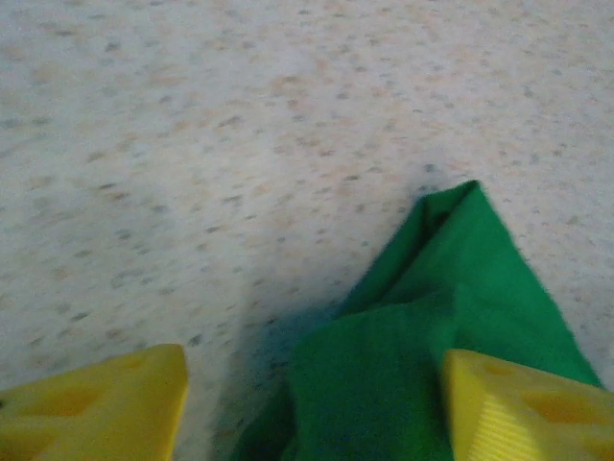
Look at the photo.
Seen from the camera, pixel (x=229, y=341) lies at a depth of 116 millimeters.
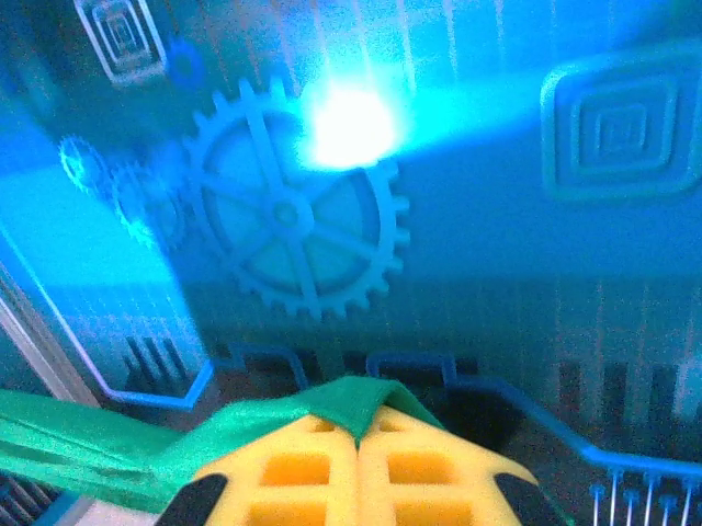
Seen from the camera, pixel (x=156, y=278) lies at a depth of 625 millimeters.
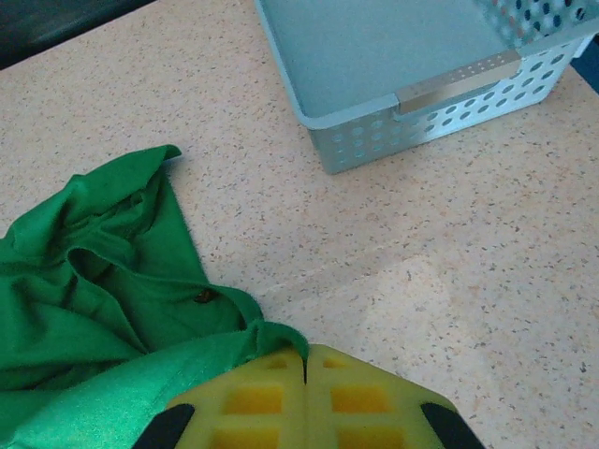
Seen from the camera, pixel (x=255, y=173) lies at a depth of 335 millimeters.
